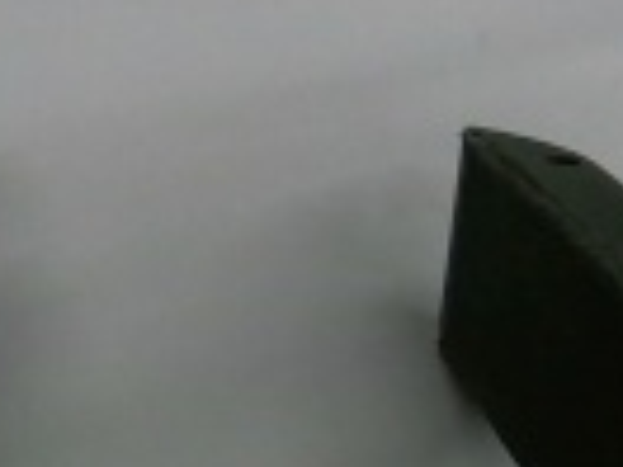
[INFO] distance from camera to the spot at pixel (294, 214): 12.4 centimeters.
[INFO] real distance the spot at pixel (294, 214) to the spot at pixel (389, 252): 1.2 centimeters.
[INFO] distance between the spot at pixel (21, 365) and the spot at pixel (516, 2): 8.0 centimeters.
